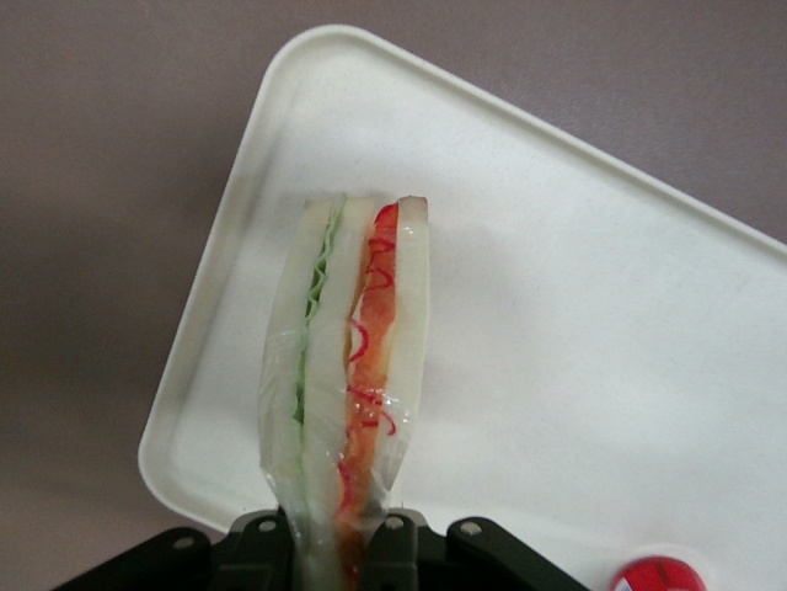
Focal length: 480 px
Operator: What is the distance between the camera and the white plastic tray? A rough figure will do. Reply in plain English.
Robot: Looking through the camera, the white plastic tray is about 0.24 metres away.
